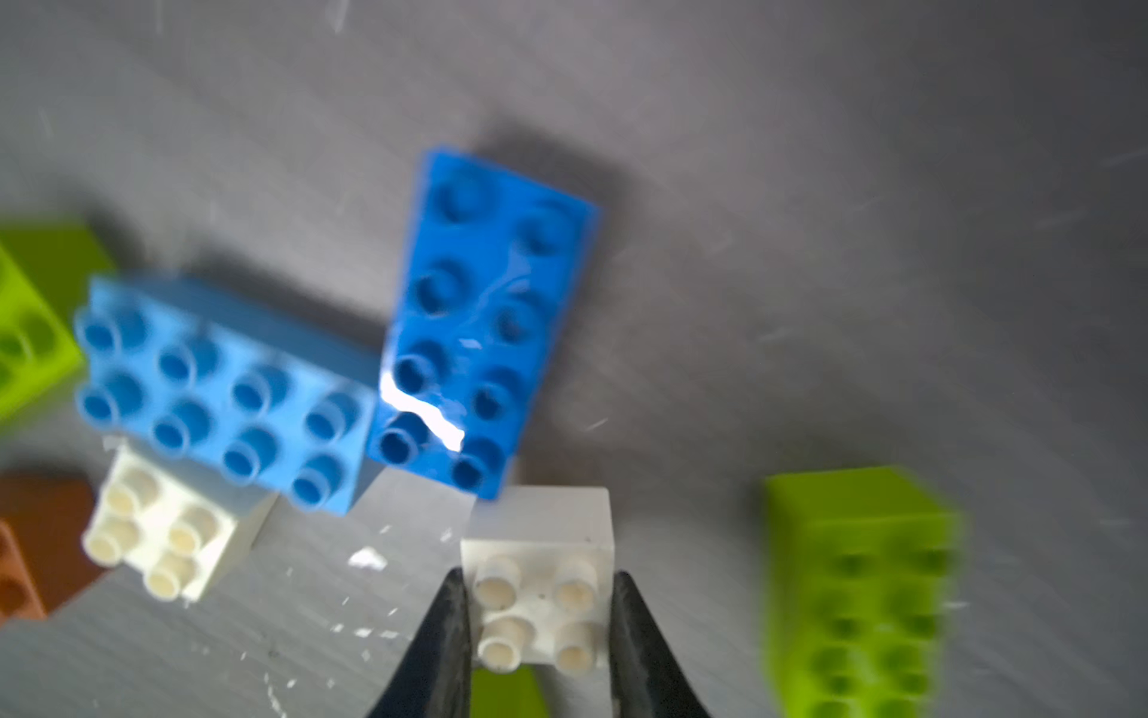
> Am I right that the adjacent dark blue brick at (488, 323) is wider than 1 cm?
yes
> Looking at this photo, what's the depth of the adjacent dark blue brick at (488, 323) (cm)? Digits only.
7.8
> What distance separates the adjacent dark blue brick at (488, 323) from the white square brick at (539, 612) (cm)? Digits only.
5.7
